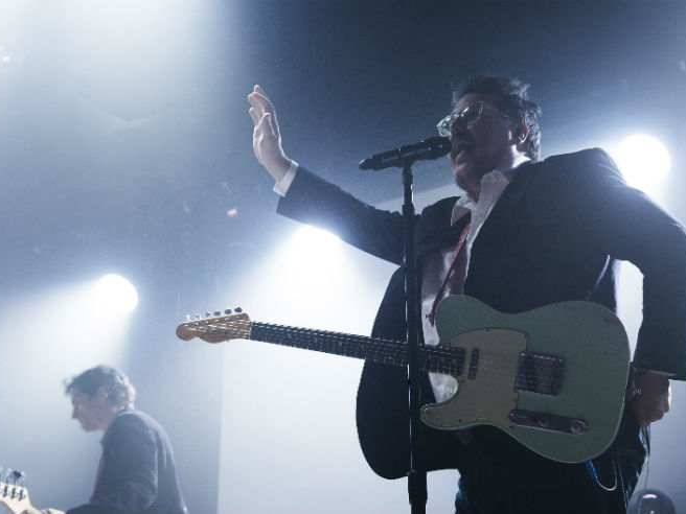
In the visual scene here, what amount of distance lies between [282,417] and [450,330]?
495cm

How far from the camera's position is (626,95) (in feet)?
16.3

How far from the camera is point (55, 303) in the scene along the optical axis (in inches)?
275

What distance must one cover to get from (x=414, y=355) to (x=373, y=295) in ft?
15.6

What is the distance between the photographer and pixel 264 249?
7011 millimetres

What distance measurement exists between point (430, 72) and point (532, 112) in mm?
2325

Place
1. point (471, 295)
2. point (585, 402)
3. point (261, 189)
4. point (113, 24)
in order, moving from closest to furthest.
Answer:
point (585, 402), point (471, 295), point (113, 24), point (261, 189)

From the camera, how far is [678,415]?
15.5 ft

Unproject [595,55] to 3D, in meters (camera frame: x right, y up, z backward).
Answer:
(1.93, 1.54, -4.56)

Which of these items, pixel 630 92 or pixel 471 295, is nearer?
pixel 471 295

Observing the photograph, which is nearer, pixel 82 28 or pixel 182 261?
pixel 82 28

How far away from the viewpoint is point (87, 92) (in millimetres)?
5431

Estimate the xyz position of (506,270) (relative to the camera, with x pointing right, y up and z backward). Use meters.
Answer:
(0.51, -0.04, -1.87)

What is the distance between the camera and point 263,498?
20.7ft

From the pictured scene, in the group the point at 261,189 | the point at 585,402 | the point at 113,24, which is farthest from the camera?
the point at 261,189

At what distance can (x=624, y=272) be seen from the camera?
5.09m

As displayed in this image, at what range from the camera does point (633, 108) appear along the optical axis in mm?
5077

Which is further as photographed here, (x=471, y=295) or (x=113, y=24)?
(x=113, y=24)

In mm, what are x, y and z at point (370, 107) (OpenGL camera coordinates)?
(242, 1295, -5273)

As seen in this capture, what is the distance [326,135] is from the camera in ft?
18.7

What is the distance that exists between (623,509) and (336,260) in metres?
5.29

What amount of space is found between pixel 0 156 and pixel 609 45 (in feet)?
18.2

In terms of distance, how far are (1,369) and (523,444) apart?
649cm
